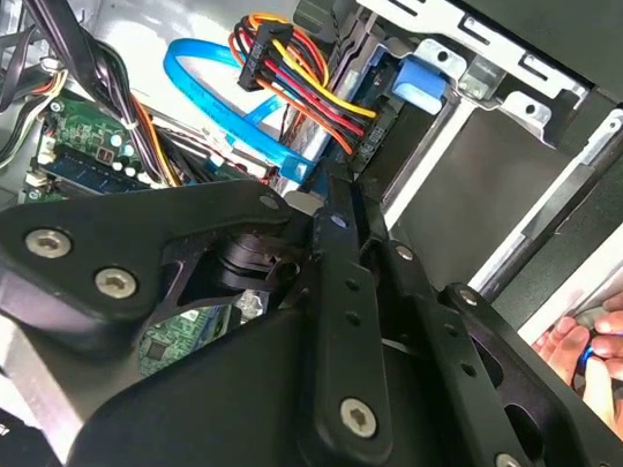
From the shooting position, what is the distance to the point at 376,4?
127mm

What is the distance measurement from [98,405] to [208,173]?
218 millimetres

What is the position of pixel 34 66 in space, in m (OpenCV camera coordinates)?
(-0.156, -0.094, 0.252)

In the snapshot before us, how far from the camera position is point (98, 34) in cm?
28.6

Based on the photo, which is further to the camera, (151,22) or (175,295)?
(151,22)

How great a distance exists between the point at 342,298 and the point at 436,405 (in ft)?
0.080

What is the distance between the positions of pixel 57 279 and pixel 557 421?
9.3 cm

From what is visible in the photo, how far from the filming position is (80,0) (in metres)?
0.223

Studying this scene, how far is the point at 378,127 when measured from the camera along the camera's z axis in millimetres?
150

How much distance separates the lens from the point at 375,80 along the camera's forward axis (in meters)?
0.159

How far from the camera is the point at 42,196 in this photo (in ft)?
1.075

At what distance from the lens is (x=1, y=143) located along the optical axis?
313mm

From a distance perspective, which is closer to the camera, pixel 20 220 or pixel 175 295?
pixel 20 220

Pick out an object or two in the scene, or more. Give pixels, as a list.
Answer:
- flat blue disk wire (219,108)

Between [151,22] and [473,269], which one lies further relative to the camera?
[151,22]

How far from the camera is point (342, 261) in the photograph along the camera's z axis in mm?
97

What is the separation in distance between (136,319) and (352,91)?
0.119 m

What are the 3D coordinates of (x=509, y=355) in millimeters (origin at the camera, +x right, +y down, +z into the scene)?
(45, 28, 104)
